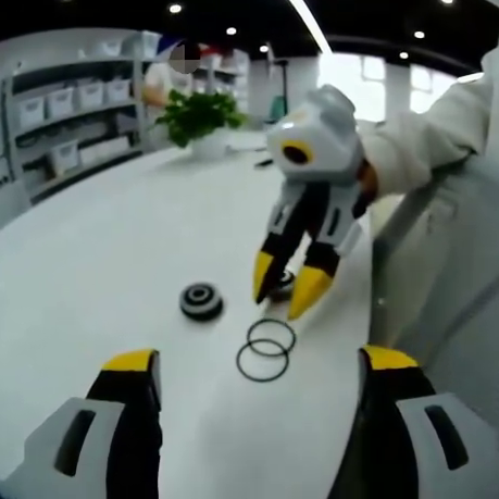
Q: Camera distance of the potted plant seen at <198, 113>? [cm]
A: 73.3
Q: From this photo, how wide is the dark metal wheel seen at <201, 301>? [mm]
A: 44
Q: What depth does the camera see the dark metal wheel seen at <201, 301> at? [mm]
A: 216
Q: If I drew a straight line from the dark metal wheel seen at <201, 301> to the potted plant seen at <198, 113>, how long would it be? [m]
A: 0.760
